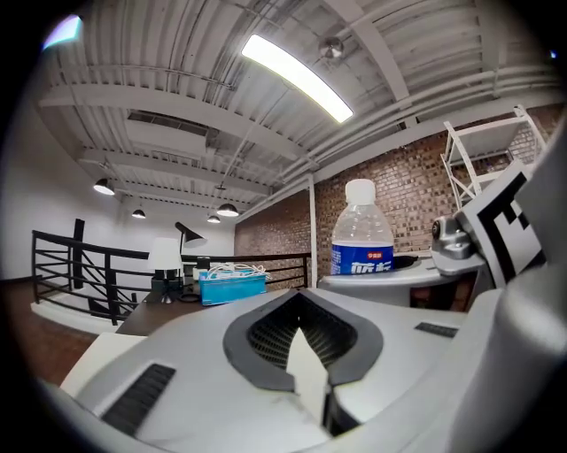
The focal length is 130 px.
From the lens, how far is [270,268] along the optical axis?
3153 mm

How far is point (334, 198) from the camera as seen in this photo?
7.005ft

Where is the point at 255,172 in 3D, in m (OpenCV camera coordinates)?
(-0.795, -1.197, 2.940)

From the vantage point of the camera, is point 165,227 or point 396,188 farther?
point 165,227

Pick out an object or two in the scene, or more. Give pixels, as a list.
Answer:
- bottle [362, 237]

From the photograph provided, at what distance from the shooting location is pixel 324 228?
2.22 metres

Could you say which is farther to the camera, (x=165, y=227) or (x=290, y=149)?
(x=165, y=227)

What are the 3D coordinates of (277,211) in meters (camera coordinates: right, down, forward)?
(-0.305, -0.315, 3.358)

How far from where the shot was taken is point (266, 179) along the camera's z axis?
330.6cm

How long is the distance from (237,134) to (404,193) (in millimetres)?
2291

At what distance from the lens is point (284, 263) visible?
2.80 meters

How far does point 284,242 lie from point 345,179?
1811 mm

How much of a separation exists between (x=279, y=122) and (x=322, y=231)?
1.86 metres

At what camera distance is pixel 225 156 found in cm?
204.2

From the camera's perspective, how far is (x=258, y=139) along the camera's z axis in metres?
1.69

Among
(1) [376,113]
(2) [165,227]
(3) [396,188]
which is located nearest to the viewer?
(1) [376,113]

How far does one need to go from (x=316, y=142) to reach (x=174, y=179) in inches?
142.28

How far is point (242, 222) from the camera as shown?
5136 mm
